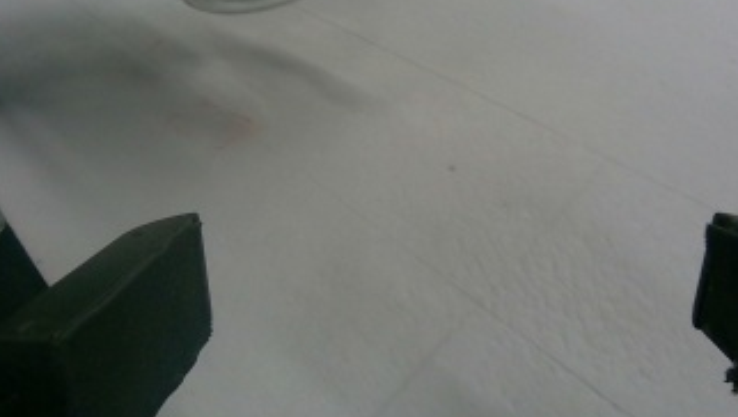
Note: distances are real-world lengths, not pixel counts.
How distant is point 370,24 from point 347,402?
22.5cm

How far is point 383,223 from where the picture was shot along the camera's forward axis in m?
0.211

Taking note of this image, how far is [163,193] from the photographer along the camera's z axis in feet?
0.789

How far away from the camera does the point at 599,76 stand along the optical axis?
247 millimetres

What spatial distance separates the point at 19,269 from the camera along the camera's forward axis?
225 mm

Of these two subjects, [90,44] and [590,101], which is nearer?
[590,101]

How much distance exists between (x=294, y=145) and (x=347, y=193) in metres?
0.043

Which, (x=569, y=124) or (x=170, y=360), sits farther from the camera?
(x=569, y=124)

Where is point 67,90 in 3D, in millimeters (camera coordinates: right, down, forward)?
(-176, -69, 302)

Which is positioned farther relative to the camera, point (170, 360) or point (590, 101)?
point (590, 101)

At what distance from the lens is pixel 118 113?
283 millimetres

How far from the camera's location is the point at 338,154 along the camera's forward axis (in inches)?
9.42

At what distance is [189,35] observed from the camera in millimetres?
324

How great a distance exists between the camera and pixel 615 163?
0.211 m

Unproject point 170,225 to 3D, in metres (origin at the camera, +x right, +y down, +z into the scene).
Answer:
(-0.033, 0.003, 0.086)

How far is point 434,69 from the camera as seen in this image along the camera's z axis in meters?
0.269

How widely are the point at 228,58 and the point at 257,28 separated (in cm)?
3.2

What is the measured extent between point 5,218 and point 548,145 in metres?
0.255

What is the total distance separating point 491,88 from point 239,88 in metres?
0.138

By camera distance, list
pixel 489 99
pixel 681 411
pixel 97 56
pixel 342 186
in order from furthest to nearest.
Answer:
pixel 97 56, pixel 489 99, pixel 342 186, pixel 681 411

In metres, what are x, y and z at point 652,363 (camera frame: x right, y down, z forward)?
(0.094, 0.051, 0.158)

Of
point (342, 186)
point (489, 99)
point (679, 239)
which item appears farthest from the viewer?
point (489, 99)

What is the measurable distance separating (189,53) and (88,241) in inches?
5.40
